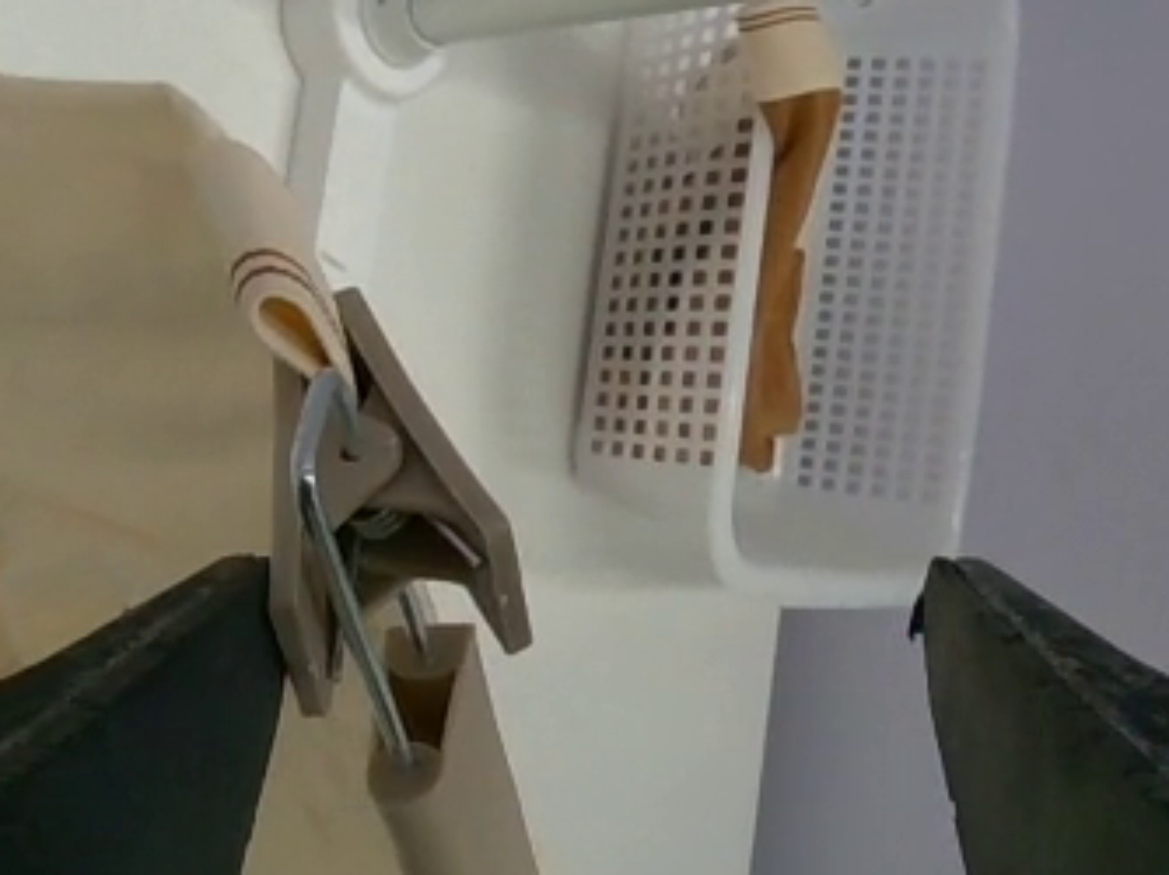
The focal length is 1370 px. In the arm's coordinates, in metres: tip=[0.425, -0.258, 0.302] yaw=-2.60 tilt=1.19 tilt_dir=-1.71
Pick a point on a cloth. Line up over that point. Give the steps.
Cloth: at (792, 61)
Where the gripper would land: (446, 563)
Error right in the image: about 0.347 m
Error up in the image: about 0.124 m
Image right, in the arm's axes = (cos(yaw), sin(yaw)) = (cos(-2.60), sin(-2.60)) = (-0.857, -0.516)
Image up, in the arm's axes = (-sin(yaw), cos(yaw)) = (0.516, -0.857)
Move = error right * image right + error up * image up = 0.347 * (-0.857, -0.516) + 0.124 * (0.516, -0.857) = (-0.233, -0.285) m
Target = tip + move = (0.425, -0.258) + (-0.233, -0.285) = (0.192, -0.543) m
Distance to move = sqrt((-0.233)^2 + (-0.285)^2) = 0.368 m
Lined up to begin with (within 0.02 m)? 0.368 >= 0.02, so no
